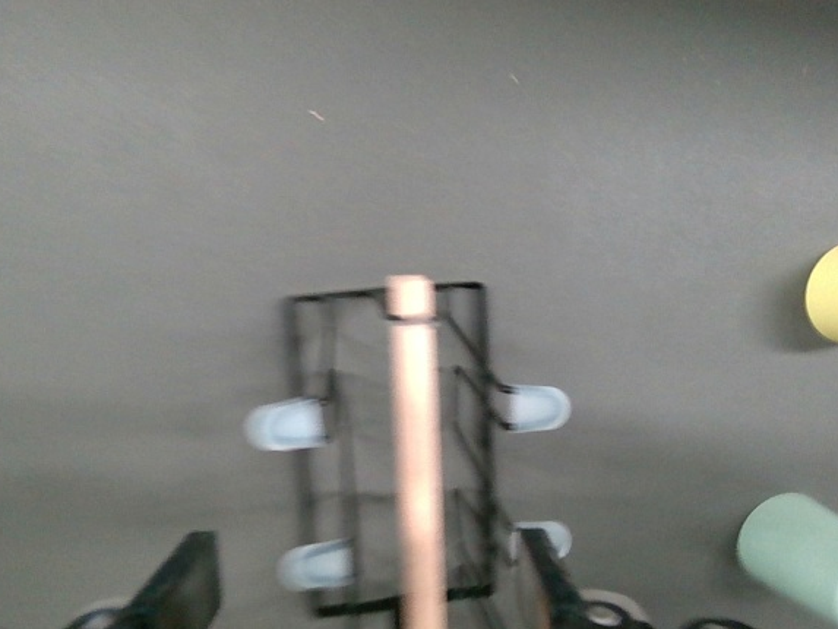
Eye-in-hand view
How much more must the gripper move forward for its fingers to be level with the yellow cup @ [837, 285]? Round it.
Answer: 24 cm.
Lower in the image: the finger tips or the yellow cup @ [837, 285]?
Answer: In the image, the finger tips appear lower than the yellow cup @ [837, 285].
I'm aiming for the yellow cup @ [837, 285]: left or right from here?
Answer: Right, that's it.
